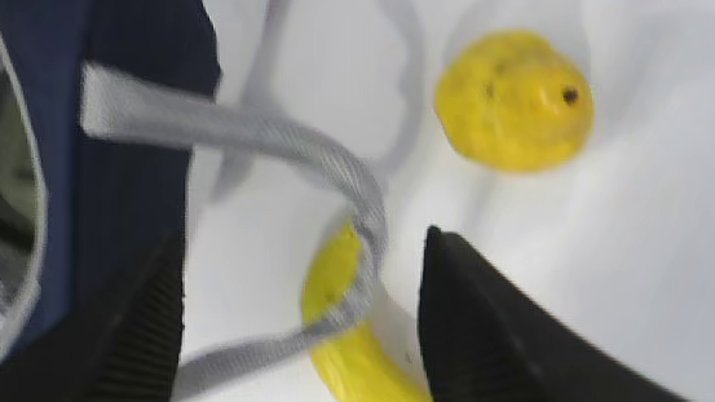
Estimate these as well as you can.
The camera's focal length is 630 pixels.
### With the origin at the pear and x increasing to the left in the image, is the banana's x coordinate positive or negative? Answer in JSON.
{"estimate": "positive"}

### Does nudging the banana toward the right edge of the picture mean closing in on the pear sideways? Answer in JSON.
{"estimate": "yes"}

